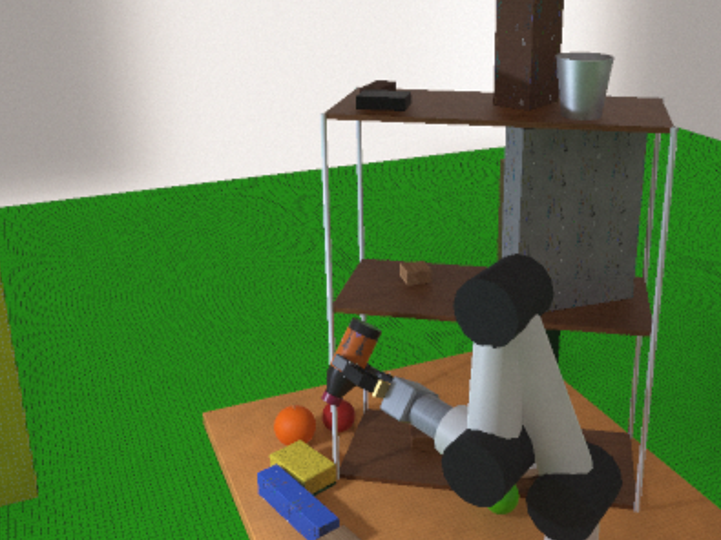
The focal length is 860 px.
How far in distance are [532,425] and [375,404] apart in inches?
25.10

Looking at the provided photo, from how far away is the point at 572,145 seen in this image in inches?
48.06

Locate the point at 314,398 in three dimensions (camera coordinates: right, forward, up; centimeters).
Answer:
(-8.7, 171.8, -25.1)

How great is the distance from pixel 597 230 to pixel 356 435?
590 mm

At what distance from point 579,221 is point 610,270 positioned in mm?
108

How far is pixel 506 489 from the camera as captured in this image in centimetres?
105.6

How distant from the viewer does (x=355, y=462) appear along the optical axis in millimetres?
1504

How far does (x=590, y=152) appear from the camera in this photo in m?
1.233

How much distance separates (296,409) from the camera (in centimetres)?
155.5

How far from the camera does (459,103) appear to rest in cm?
129.4

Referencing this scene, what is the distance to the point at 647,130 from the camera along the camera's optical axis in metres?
1.135

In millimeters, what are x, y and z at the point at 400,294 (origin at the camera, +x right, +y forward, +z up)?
(66, 1393, -39)

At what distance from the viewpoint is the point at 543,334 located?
1076mm

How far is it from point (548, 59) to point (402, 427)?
72.6 cm

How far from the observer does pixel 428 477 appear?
1.457 meters

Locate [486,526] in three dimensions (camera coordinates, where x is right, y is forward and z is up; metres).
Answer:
(0.197, 1.350, -0.398)
